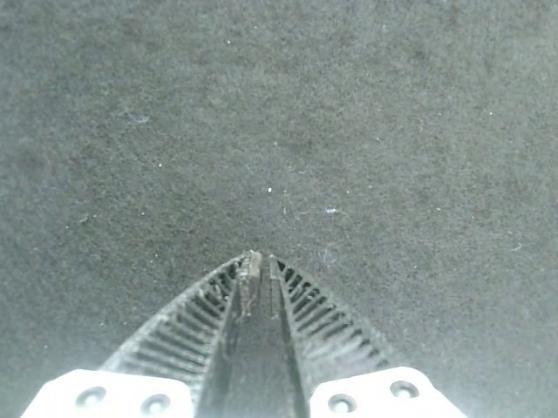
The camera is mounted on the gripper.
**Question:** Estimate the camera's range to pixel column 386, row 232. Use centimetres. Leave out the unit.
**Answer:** 13.8

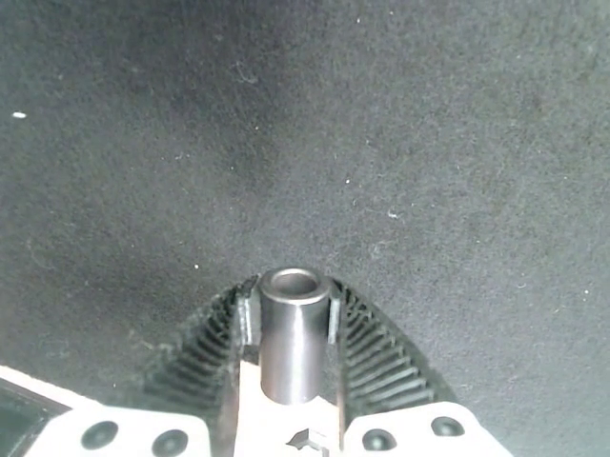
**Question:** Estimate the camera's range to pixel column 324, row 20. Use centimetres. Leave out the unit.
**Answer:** 14.6

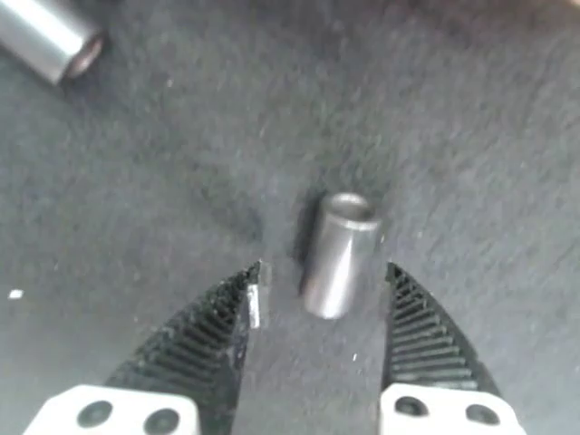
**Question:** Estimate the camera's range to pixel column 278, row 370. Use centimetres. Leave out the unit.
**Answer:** 16.0

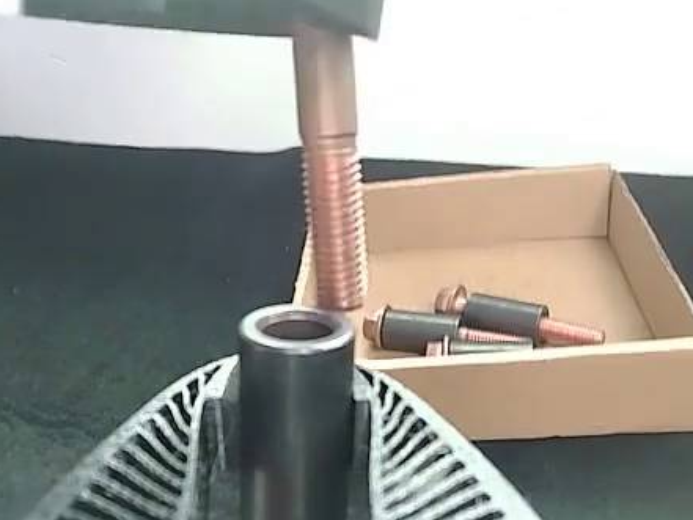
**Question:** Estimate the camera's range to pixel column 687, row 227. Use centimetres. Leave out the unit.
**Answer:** 41.6

